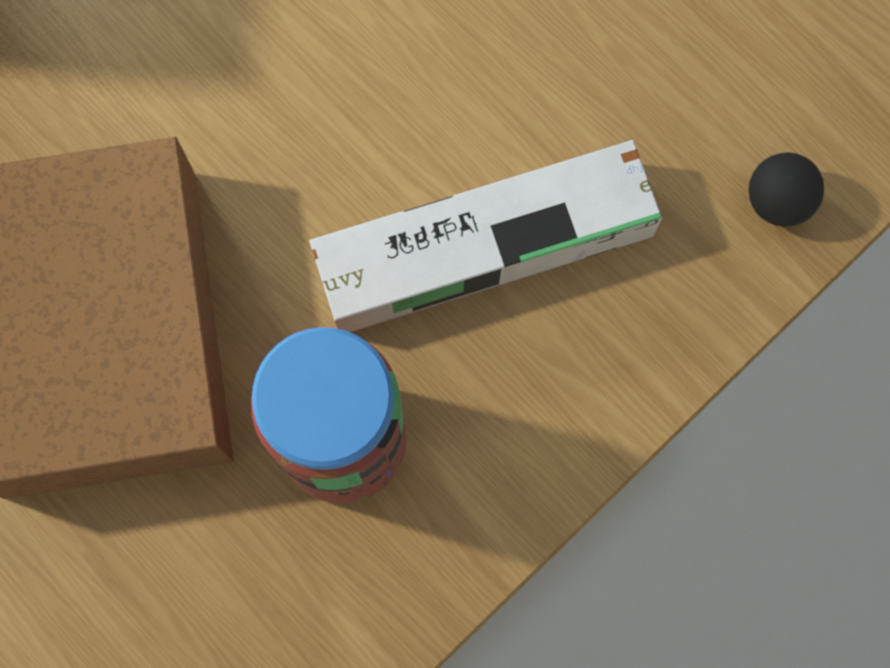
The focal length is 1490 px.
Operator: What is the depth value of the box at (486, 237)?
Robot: 30.6 inches
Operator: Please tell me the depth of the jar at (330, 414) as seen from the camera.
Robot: 25.8 inches
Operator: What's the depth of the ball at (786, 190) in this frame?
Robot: 30.8 inches
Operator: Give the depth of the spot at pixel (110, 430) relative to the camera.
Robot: 28.8 inches
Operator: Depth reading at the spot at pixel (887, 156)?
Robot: 32.5 inches
